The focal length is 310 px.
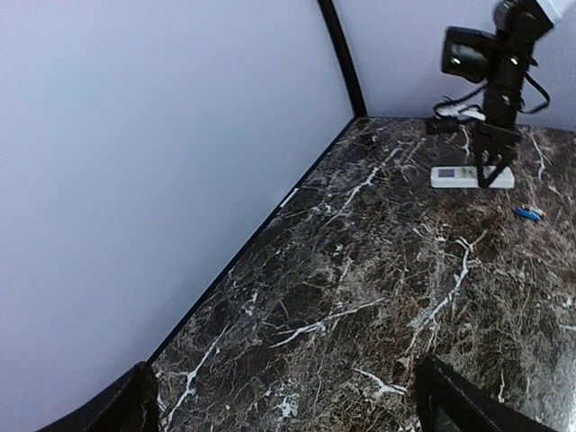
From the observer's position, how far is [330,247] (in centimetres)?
50.5

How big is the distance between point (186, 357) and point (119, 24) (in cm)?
52.5

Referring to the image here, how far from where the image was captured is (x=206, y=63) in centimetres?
49.0

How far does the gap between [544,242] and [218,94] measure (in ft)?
1.940

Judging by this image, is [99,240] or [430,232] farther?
[430,232]

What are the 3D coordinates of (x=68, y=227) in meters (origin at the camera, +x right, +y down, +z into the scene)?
(-0.297, 0.014, 0.364)

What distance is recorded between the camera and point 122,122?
0.402 m

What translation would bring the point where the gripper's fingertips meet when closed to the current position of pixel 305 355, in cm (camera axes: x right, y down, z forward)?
(3.0, 12.7, 28.3)

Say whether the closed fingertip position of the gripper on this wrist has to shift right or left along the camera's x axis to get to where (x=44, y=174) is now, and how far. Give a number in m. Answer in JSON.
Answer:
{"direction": "left", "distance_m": 0.318}

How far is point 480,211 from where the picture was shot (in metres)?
0.430

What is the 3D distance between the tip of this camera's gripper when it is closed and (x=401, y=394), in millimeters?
280

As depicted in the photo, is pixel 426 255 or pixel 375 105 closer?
pixel 426 255

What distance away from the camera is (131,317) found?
0.451 m

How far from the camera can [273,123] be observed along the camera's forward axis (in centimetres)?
63.5

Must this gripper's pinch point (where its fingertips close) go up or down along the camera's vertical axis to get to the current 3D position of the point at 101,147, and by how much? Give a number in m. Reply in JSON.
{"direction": "up", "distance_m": 0.154}

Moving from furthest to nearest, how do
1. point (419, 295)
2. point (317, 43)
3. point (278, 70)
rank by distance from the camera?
point (317, 43), point (278, 70), point (419, 295)

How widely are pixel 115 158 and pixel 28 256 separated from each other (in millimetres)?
190

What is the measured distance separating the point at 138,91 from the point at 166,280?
31.2 centimetres

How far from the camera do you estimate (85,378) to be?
0.389 m

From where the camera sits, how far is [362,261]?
45.8 cm

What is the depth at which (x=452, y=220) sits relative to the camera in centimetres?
44.3

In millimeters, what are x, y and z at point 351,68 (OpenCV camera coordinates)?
(203, -424, 800)

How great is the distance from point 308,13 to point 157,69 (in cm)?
46.0

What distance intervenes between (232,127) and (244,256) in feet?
0.793

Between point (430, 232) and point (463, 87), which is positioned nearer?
point (430, 232)

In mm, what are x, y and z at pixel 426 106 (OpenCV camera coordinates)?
(402, -305, 752)

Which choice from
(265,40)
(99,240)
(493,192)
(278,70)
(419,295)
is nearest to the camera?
(419,295)
